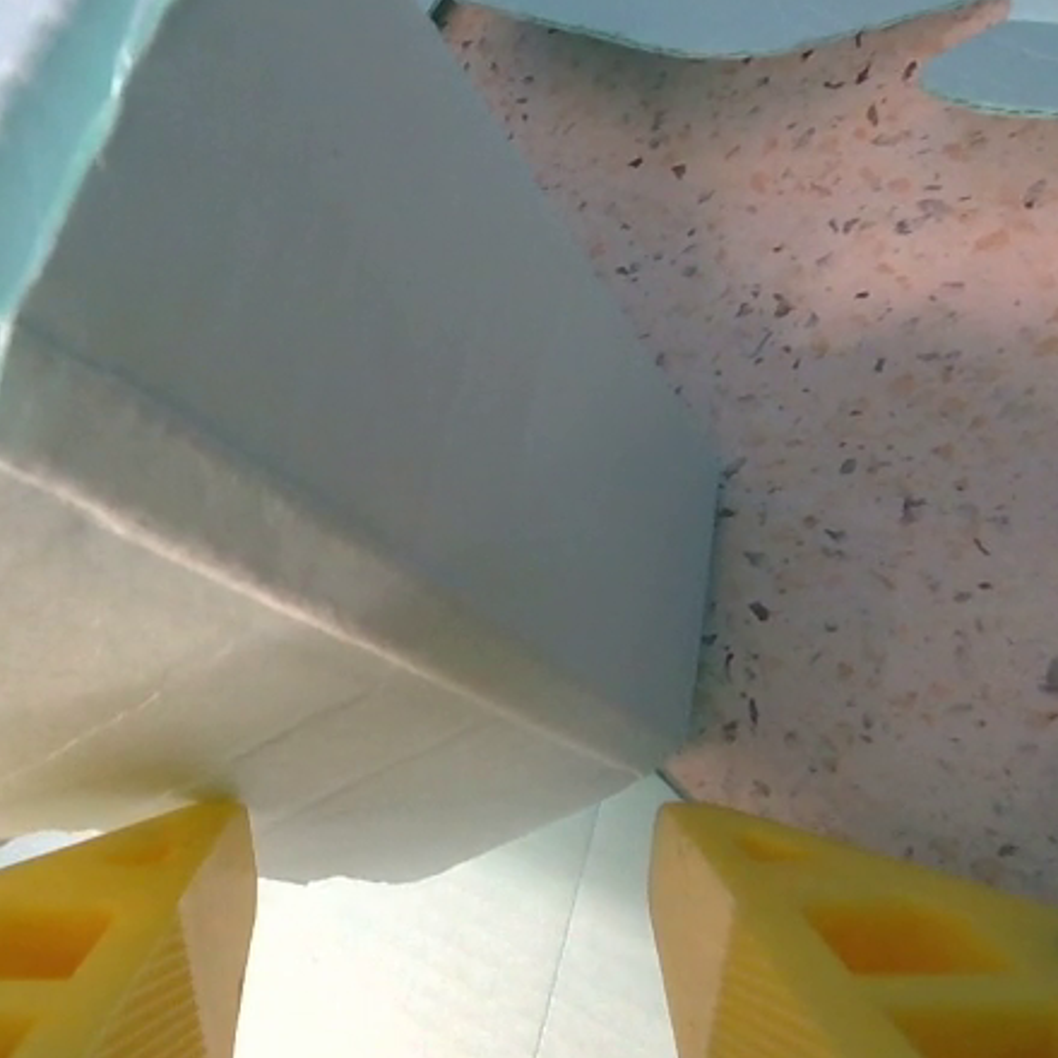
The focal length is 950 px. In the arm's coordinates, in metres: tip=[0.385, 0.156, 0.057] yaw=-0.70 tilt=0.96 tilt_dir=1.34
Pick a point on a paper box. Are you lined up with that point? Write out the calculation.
Paper box: pixel (318, 515)
Where the gripper would land if lowered straight down: (633, 850)
Offset right in the image ≈ 0.016 m, after correcting for the viewing angle (in raw pixels, the point is left of the landing spot)
Offset up in the image ≈ 0.020 m
Image right, in the arm's axes = (cos(yaw), sin(yaw)) = (cos(-0.70), sin(-0.70)) = (0.765, -0.644)
Image up, in the arm's axes = (-sin(yaw), cos(yaw)) = (0.644, 0.765)
Move = offset right × image right + offset up × image up = 0.016 × (0.765, -0.644) + 0.020 × (0.644, 0.765) = (0.025, 0.005) m
Goal = tip + move = (0.385, 0.156) + (0.025, 0.005) = (0.410, 0.161) m
Length of the move = √(0.025² + 0.005²) = 0.025 m
Lined up (within 0.02 m)? 0.025 ≥ 0.02, so no
